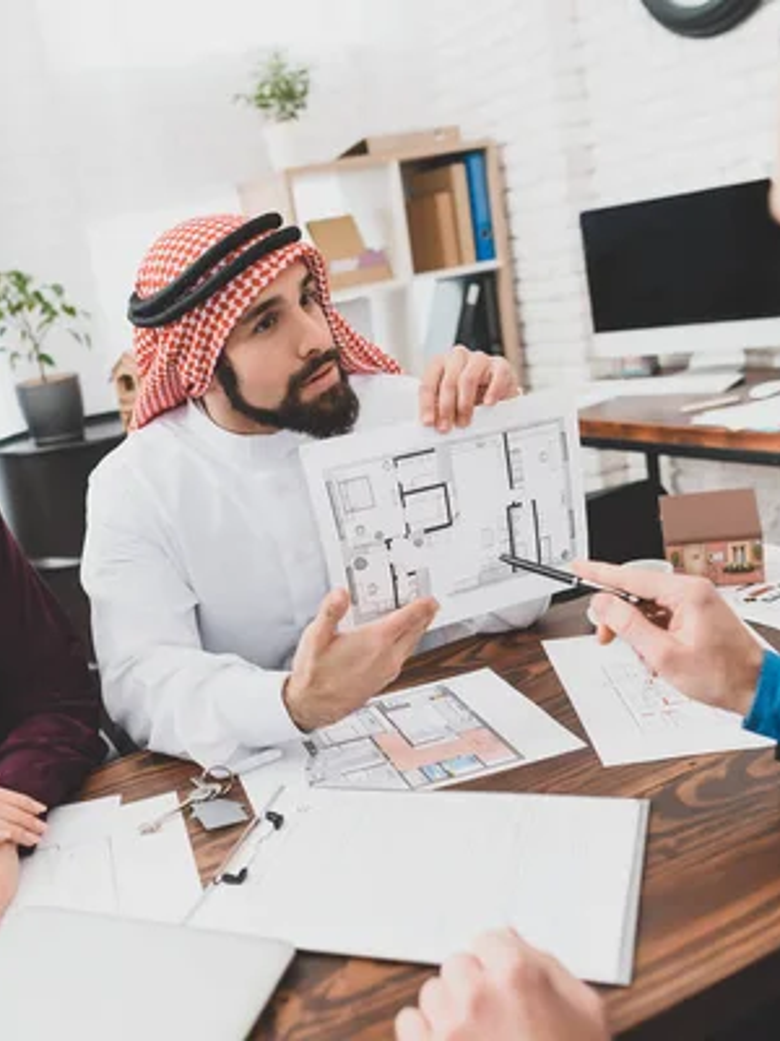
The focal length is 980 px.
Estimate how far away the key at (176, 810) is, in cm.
109.1
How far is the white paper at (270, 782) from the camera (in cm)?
112.1
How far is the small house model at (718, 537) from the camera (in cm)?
143.0
